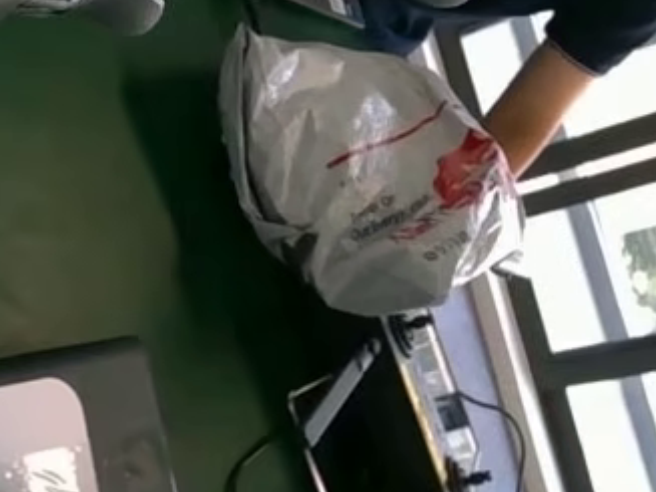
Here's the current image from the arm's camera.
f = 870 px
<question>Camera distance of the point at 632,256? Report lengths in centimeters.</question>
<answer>about 304.4cm</answer>
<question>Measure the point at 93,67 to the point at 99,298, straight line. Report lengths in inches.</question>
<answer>about 5.1in</answer>
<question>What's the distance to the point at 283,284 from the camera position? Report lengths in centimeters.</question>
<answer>about 56.0cm</answer>
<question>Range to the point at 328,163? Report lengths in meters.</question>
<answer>about 0.504m</answer>
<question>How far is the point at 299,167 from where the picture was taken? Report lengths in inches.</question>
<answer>about 19.5in</answer>
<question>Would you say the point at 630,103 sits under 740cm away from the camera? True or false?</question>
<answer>true</answer>
